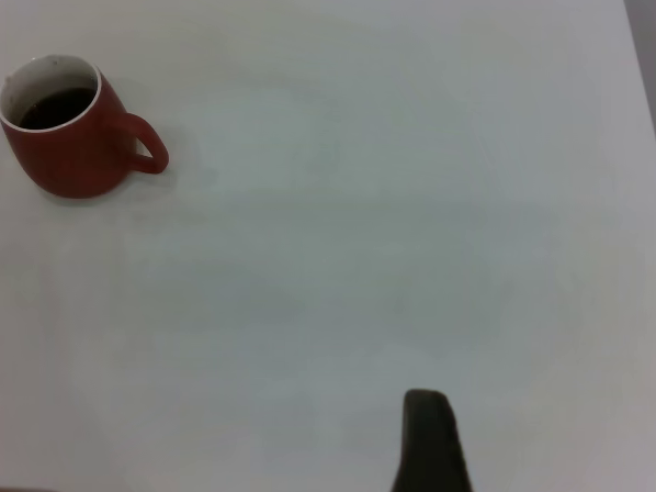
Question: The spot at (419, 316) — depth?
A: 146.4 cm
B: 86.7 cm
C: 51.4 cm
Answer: C

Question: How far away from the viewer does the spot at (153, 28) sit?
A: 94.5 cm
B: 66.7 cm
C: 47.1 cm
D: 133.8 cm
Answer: B

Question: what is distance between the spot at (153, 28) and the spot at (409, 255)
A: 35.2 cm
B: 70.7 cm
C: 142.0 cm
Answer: A

